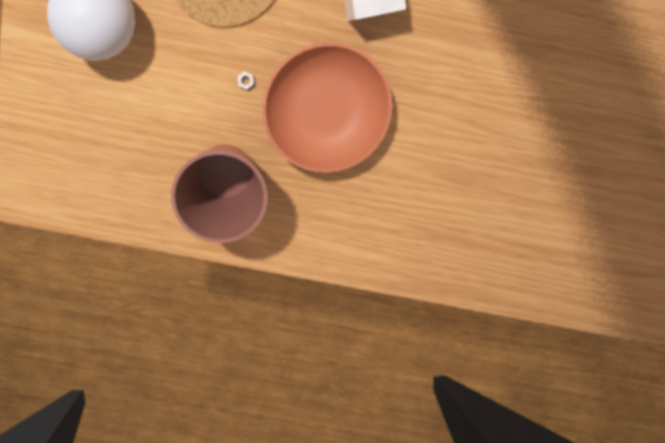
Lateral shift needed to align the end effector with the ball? Left by 4.6 inches
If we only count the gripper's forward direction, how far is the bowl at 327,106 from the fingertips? 13.9 inches
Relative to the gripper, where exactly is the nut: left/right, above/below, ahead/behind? Left by 0.3 inches / up by 1.7 inches / forward by 13.8 inches
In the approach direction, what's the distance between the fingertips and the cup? 13.9 inches
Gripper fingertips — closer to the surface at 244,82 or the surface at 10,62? The surface at 244,82
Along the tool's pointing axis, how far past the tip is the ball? 11.6 inches
